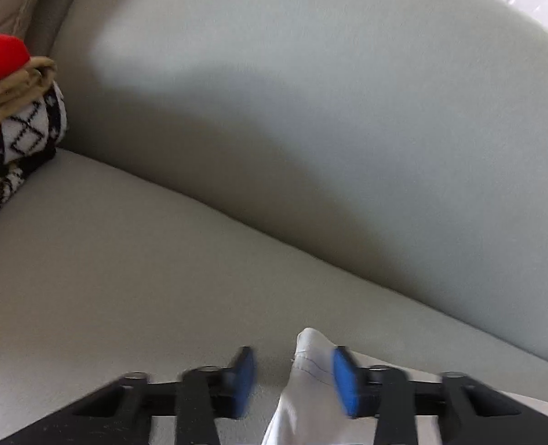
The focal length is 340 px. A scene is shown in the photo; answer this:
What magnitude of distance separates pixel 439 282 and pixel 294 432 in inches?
6.82

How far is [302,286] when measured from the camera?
0.239 meters

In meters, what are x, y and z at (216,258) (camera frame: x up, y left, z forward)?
(-0.027, 0.044, 0.250)

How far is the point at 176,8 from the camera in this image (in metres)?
0.289

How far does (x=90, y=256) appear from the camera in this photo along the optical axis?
231 mm

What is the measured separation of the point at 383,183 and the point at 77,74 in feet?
1.265

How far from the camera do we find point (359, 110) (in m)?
0.252

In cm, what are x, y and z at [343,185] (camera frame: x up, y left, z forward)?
(3.0, -5.5, 26.1)

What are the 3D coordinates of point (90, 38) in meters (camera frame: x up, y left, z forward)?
(0.237, 0.231, 0.325)

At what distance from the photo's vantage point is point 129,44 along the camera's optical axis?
0.314 metres

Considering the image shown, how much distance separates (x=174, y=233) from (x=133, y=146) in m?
0.126

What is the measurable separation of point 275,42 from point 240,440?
0.299 meters

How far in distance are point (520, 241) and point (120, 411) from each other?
282 millimetres

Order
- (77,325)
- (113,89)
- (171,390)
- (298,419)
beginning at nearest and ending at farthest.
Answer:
(171,390) < (298,419) < (77,325) < (113,89)

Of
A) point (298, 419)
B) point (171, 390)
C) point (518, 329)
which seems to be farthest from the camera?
point (518, 329)

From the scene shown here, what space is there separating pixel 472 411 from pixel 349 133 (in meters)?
0.228

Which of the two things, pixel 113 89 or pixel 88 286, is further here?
pixel 113 89

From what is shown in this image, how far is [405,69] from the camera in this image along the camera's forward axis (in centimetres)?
23.7

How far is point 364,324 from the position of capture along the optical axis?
0.707ft

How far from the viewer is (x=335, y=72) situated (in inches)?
10.06

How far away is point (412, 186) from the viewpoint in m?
0.243

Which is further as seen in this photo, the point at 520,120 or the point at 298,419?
the point at 520,120

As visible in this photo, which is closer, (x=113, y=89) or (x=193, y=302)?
(x=193, y=302)
